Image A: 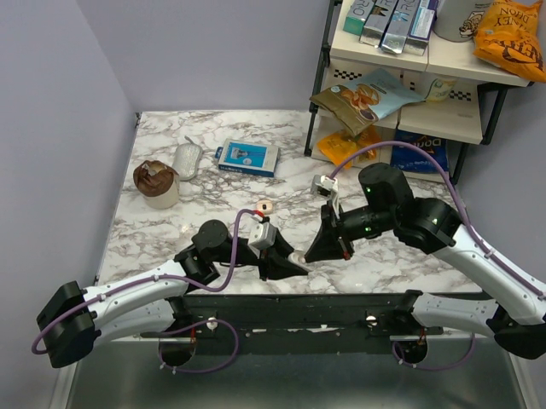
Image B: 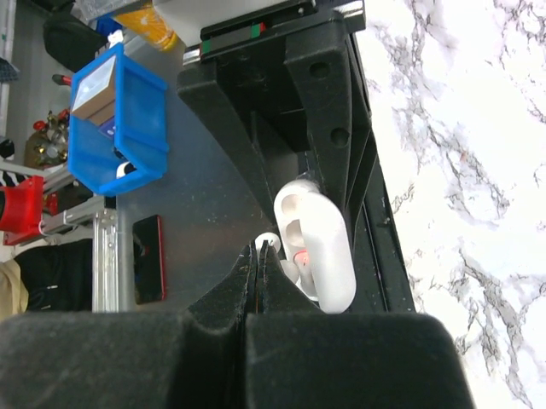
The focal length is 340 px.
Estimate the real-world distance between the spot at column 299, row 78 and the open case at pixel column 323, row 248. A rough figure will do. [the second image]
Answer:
0.07 meters
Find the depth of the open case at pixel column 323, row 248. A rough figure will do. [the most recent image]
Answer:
0.15 meters
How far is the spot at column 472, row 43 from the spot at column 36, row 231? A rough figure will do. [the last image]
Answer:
0.97 meters
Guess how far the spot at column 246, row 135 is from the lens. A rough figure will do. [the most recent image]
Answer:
0.16 meters
